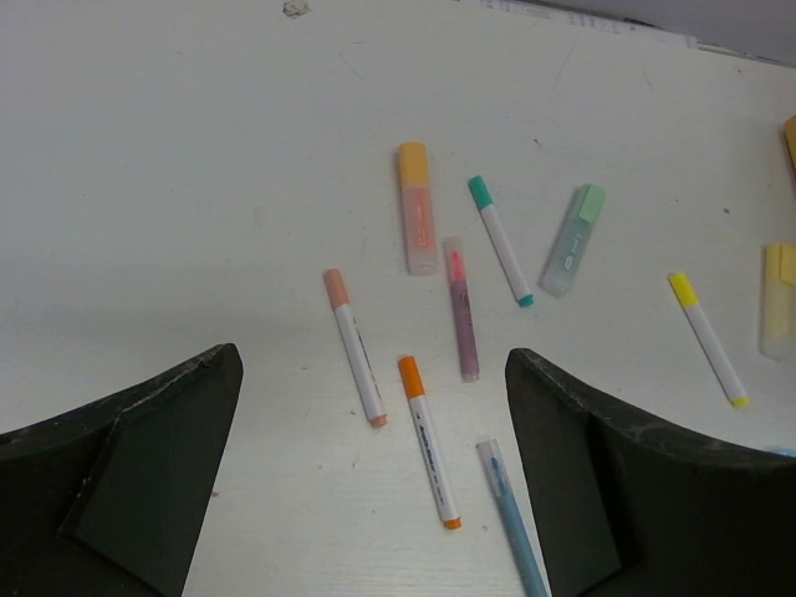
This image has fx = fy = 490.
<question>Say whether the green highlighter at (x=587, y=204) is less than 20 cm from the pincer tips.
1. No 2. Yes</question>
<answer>1</answer>
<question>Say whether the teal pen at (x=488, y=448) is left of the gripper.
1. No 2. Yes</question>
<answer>1</answer>
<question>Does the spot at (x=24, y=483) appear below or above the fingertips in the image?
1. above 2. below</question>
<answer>2</answer>
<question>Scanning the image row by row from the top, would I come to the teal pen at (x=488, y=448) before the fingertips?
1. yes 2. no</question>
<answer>2</answer>
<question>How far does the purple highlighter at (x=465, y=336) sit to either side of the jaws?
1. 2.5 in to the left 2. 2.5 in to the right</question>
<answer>2</answer>
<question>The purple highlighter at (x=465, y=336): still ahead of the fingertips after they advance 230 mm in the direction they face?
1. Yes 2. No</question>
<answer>2</answer>
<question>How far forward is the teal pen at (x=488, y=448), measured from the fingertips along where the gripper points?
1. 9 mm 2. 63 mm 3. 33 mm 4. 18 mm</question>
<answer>2</answer>
